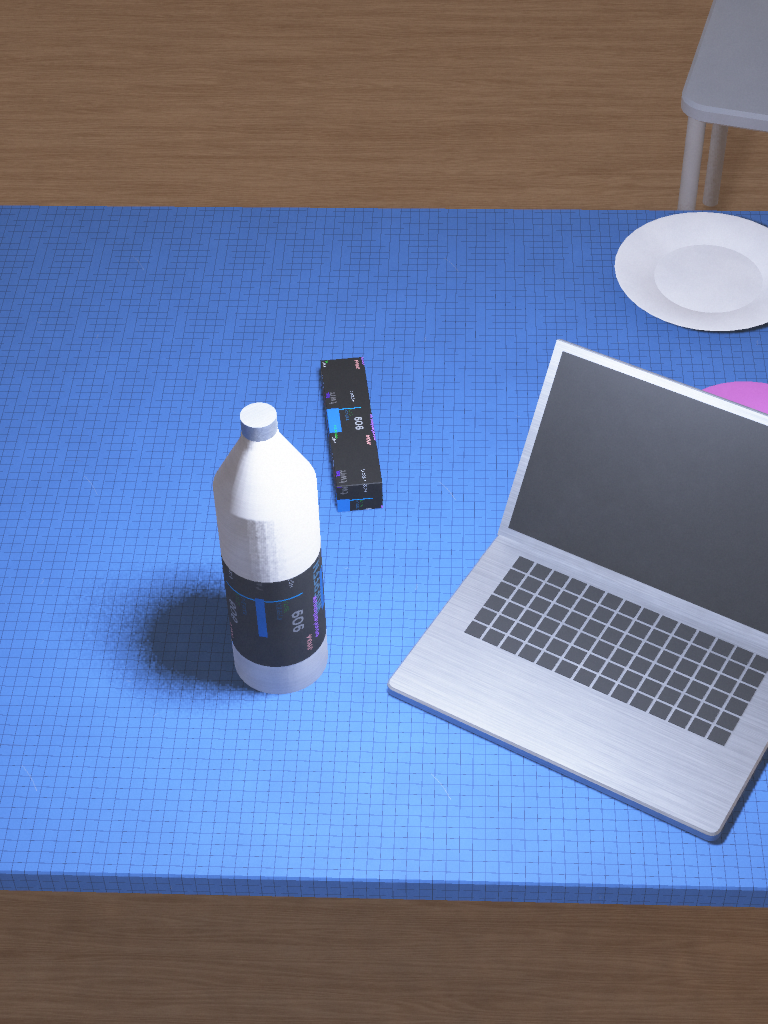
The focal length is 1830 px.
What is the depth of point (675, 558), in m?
1.723
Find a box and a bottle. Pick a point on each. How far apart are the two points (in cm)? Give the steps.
Box: pixel (351, 435), depth ≈ 186.5 cm
Bottle: pixel (271, 557), depth ≈ 154.8 cm
Offset in the image plane ≈ 13.2 cm
Depth offset = 186.5 − 154.8 = 31.7 cm
Total distance = √(offset in the image plane² + depth offset²) = √(13.2² + 31.7²) = 34.3 cm
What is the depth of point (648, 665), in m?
1.681
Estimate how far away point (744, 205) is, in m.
3.311
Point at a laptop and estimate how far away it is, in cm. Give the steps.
Position in the image: (626, 618)
Edges: (553, 768), (724, 398)
Apparent size = √((724 − 553)² + (768 − 398)²) = 408 px
Real size ≈ 37.6 cm
Depth = focal length × real size / apparent size = 1830 × 37.6 / 408 = 168.6 cm
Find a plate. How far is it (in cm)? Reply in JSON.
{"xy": [698, 270], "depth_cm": 209.1}
